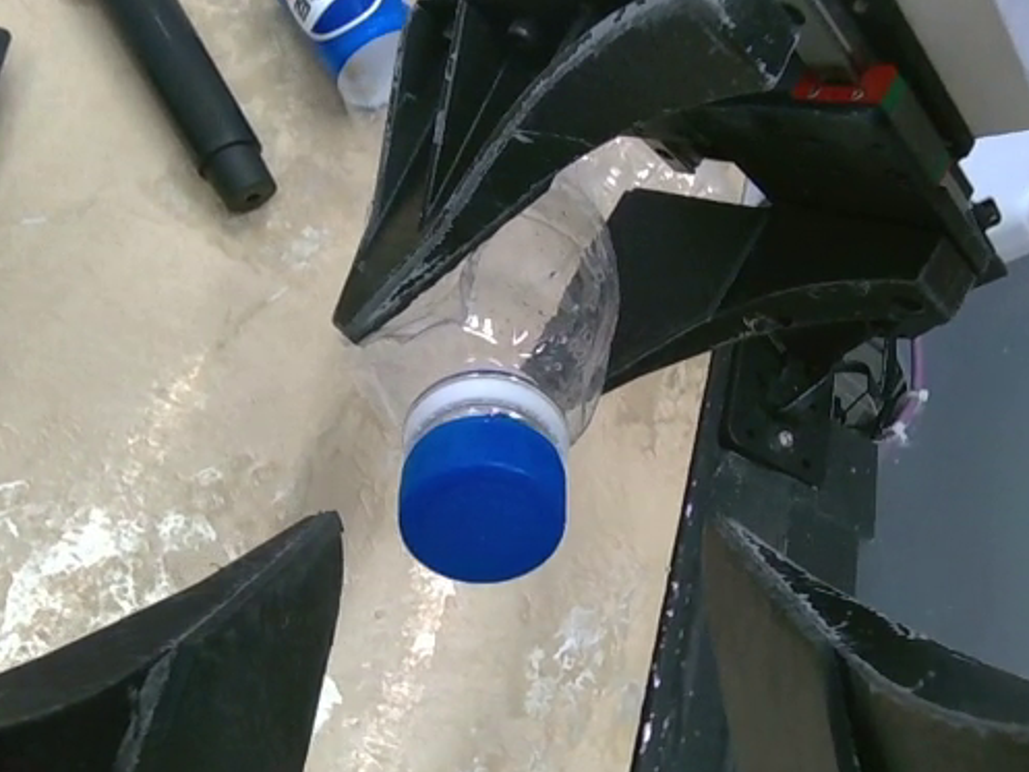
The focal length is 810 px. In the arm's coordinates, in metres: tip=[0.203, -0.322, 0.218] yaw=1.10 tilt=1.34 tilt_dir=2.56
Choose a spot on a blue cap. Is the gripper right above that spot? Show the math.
Blue cap: pixel (483, 495)
Where the gripper would land: (519, 532)
Offset right in the image ≈ -0.011 m
Offset up in the image ≈ 0.002 m
Image right, in the arm's axes = (cos(yaw), sin(yaw)) = (cos(1.10), sin(1.10)) = (0.454, 0.891)
Image up, in the arm's axes = (-sin(yaw), cos(yaw)) = (-0.891, 0.454)
Move = offset right × image right + offset up × image up = -0.011 × (0.454, 0.891) + 0.002 × (-0.891, 0.454) = (-0.007, -0.009) m
Goal = tip + move = (0.203, -0.322) + (-0.007, -0.009) = (0.196, -0.331) m
Distance to move = √((-0.007)² + (-0.009)²) = 0.011 m
Lined up (within 0.02 m)? 0.011 < 0.02, so yes
